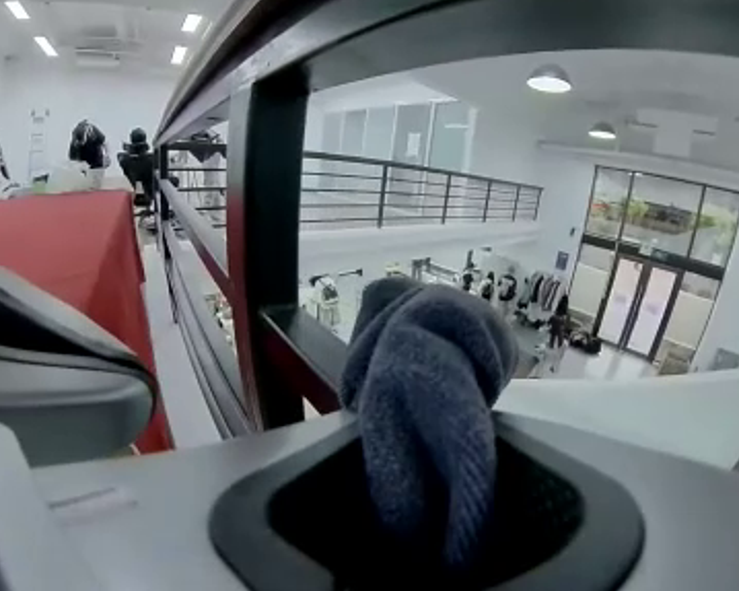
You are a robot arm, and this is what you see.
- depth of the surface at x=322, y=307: 692.2 centimetres
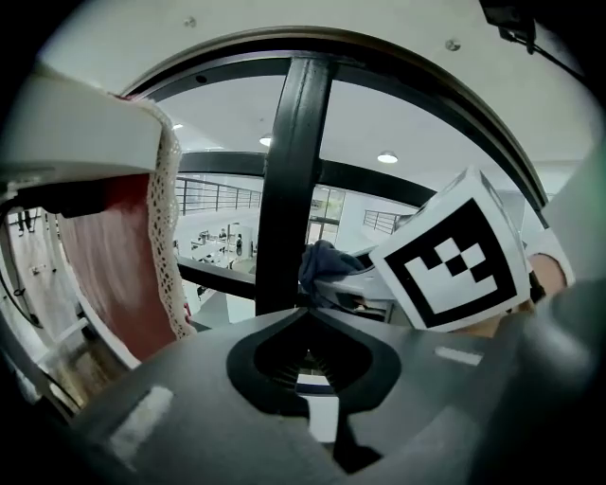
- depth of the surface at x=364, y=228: 745.8 centimetres
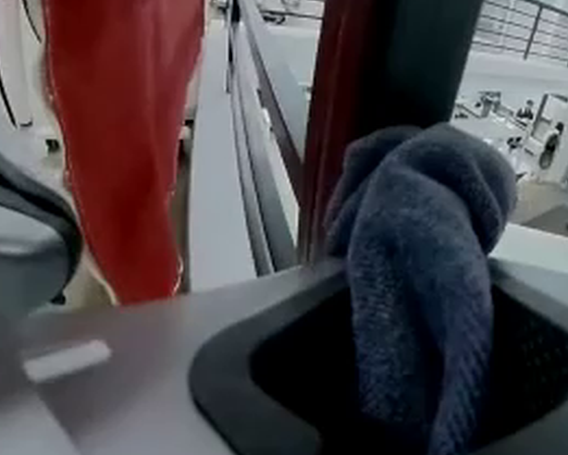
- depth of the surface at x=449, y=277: 7.7 centimetres
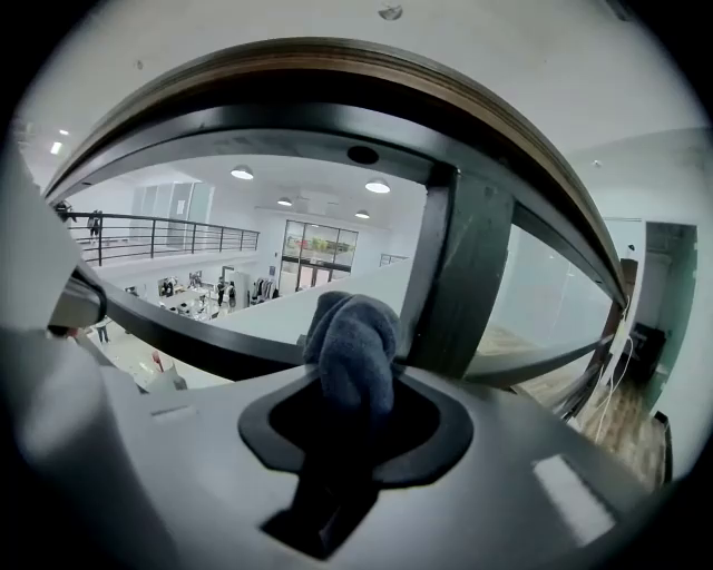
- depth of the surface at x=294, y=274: 780.0 centimetres
